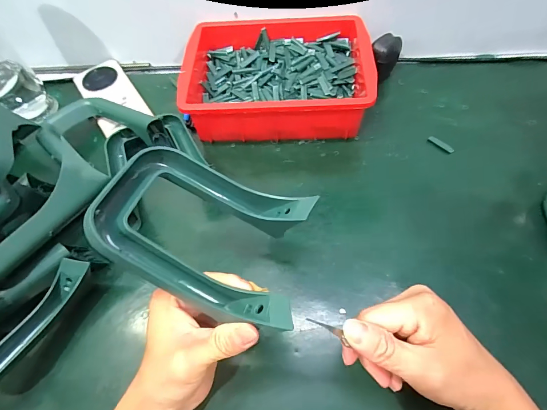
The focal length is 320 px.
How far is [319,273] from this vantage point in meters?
0.356

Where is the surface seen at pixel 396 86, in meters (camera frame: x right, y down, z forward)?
(0.185, -0.178, 0.486)

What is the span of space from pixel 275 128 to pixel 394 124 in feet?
0.546

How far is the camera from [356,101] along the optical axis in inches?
15.07

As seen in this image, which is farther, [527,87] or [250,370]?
[527,87]

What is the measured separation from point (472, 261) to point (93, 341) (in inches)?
16.04

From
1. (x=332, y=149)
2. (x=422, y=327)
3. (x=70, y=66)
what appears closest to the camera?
(x=422, y=327)

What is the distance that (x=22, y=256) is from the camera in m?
0.303

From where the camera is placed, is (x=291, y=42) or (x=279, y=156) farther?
(x=291, y=42)

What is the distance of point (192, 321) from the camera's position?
0.819 feet

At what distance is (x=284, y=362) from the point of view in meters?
0.308

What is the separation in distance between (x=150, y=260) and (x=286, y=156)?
0.247m

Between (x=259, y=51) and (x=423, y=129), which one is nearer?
(x=423, y=129)

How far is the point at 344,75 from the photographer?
460mm

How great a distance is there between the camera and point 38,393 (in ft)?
1.013

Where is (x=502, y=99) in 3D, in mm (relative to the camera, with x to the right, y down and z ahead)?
(331, -153, 467)

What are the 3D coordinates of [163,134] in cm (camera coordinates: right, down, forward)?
(-14.6, -9.4, 42.8)

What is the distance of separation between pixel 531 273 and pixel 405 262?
0.130m

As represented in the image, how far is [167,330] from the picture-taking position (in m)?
0.246

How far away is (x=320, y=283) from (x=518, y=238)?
22.3 centimetres

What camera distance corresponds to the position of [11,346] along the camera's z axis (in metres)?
0.299

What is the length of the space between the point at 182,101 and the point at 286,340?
30.2cm

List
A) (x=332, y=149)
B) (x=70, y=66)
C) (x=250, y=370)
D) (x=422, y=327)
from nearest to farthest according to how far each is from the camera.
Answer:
(x=422, y=327)
(x=250, y=370)
(x=332, y=149)
(x=70, y=66)
